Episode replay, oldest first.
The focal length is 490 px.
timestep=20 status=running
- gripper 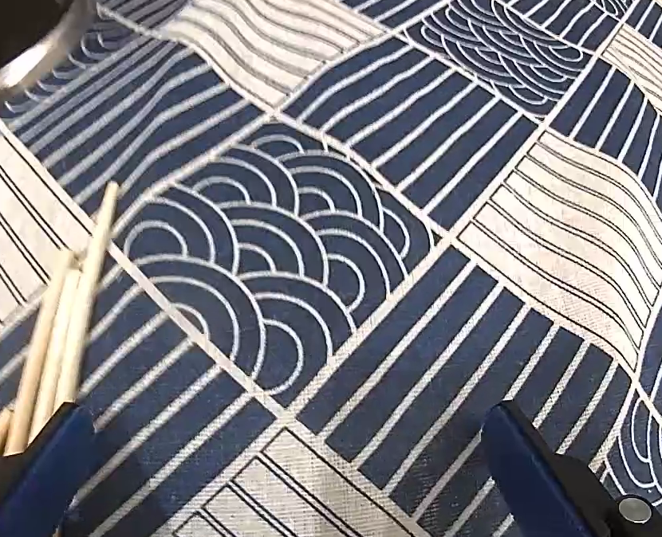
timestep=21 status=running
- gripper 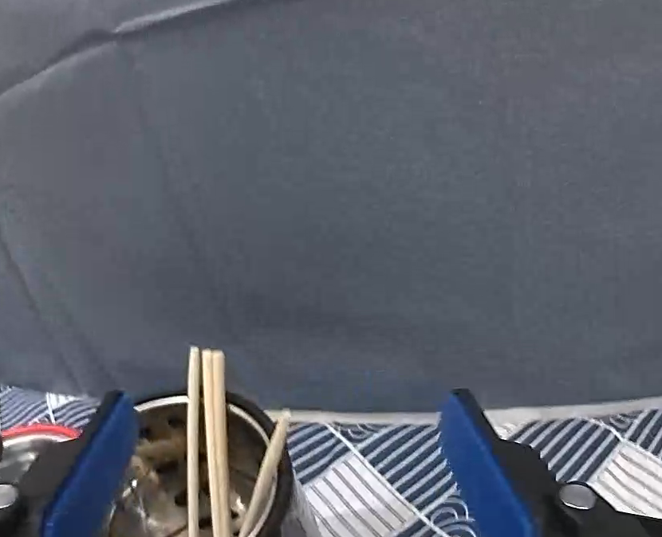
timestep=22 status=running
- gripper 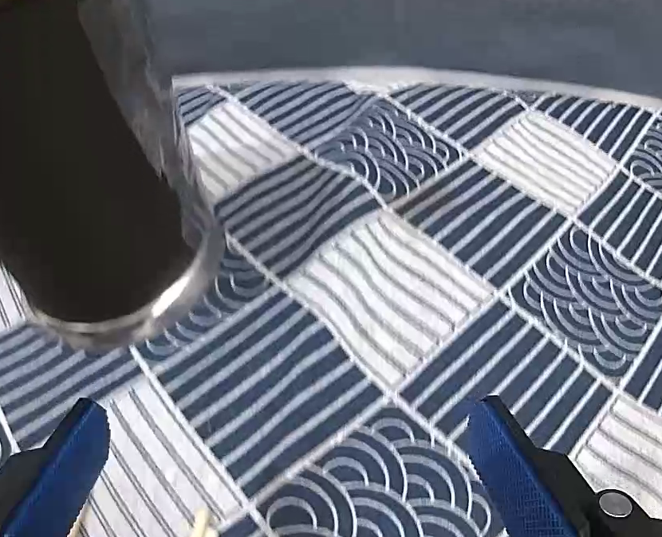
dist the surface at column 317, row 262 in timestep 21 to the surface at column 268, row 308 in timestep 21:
6 cm
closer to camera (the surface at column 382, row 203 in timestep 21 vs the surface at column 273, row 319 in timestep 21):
the surface at column 382, row 203 in timestep 21
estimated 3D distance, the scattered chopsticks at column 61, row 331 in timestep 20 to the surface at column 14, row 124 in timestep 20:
9 cm
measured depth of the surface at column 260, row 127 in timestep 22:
31 cm
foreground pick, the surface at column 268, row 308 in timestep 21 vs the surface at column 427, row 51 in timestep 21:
the surface at column 427, row 51 in timestep 21
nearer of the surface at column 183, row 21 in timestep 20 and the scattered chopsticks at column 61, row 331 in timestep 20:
the scattered chopsticks at column 61, row 331 in timestep 20
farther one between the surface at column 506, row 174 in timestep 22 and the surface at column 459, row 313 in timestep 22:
the surface at column 506, row 174 in timestep 22
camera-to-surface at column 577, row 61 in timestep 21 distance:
21 cm
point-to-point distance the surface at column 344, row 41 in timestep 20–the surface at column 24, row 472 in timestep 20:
19 cm
